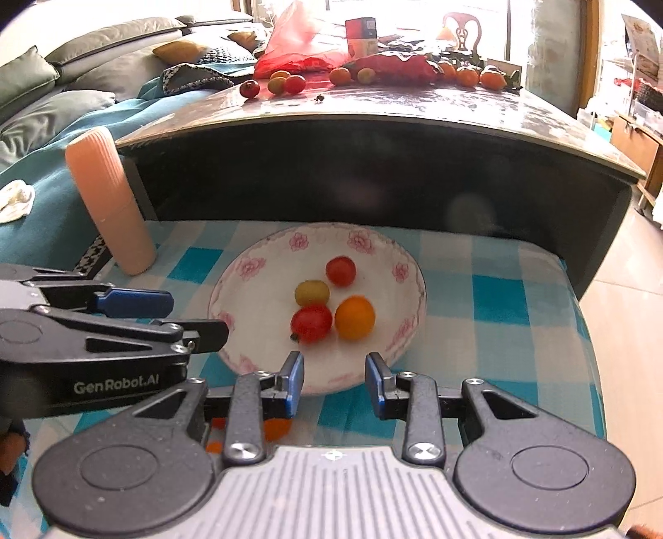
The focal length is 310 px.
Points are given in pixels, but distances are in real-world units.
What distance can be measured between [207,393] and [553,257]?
35.5 centimetres

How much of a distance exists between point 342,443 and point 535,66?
2.872m

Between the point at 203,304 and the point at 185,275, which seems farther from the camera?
the point at 185,275

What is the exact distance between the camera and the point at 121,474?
4.1cm

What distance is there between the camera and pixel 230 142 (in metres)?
0.291

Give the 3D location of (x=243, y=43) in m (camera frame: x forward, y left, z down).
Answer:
(1.226, 0.486, -1.315)

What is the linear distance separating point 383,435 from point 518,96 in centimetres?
54.9

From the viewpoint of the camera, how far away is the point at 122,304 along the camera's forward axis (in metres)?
0.146

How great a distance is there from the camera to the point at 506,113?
257 mm

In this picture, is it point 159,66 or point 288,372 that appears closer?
point 288,372

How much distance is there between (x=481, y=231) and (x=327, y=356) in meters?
0.212

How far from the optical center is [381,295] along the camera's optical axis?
0.882 feet

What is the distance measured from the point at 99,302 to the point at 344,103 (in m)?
0.275

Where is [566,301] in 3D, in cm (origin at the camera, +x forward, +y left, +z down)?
(24.5, -23.4, 1.4)

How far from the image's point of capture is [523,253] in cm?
28.9

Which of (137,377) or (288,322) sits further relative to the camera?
(288,322)

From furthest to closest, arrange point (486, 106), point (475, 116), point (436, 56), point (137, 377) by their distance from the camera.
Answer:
1. point (436, 56)
2. point (486, 106)
3. point (475, 116)
4. point (137, 377)

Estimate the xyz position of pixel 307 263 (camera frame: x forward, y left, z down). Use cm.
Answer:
(30.6, 2.6, -2.4)

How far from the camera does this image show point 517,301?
25.5cm

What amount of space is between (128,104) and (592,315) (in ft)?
4.194

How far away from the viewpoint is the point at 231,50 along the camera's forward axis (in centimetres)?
100.4

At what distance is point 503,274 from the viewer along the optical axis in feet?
0.916

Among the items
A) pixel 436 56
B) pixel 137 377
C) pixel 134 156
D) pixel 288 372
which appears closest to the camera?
pixel 137 377
